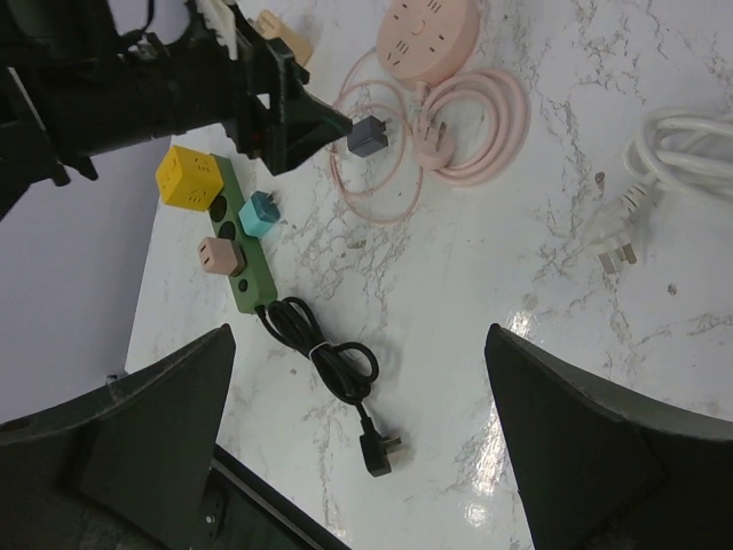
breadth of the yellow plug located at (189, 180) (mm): 86
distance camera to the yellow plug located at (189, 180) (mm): 565
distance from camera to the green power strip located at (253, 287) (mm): 541
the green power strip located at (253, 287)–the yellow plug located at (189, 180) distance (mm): 162
